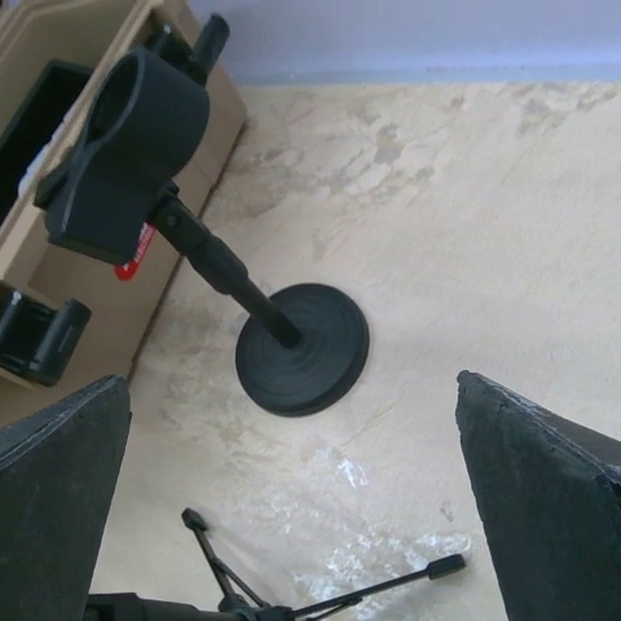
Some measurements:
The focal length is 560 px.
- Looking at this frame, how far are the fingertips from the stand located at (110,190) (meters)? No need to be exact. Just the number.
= 0.17
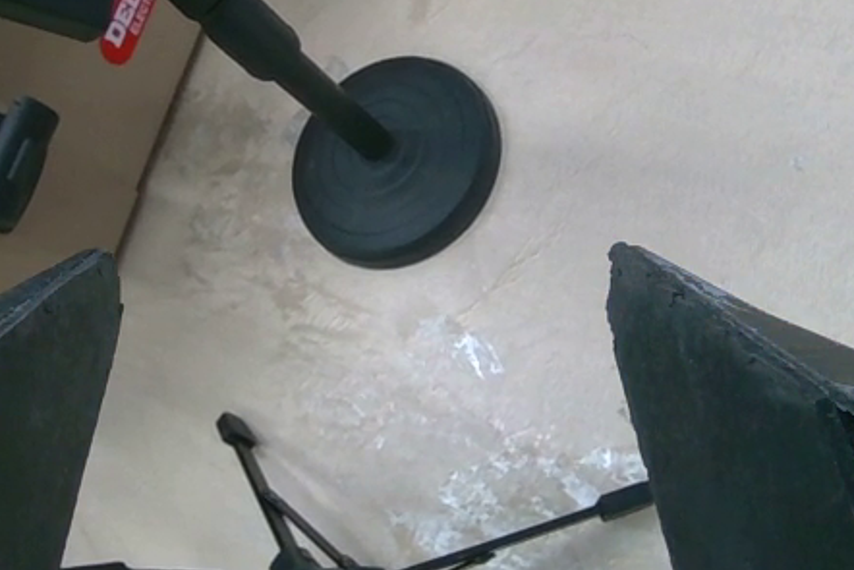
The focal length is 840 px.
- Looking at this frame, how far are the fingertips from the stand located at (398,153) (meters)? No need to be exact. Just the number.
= 0.26
